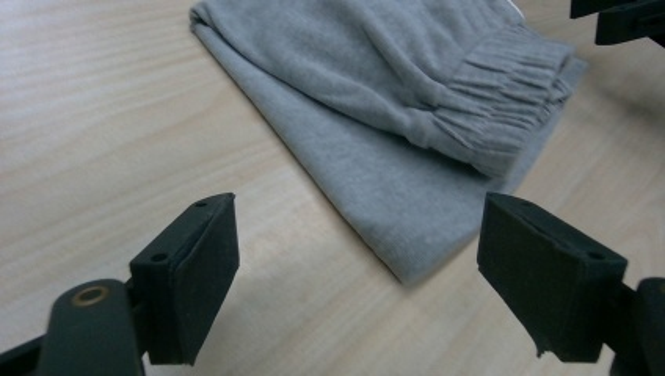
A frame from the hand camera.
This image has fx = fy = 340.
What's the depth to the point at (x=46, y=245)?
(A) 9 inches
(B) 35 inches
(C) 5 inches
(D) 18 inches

C

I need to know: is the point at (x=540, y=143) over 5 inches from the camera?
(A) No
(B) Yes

B

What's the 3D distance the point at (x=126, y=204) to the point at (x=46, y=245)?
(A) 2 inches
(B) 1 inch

B

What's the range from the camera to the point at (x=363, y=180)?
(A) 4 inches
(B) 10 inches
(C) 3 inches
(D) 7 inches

D

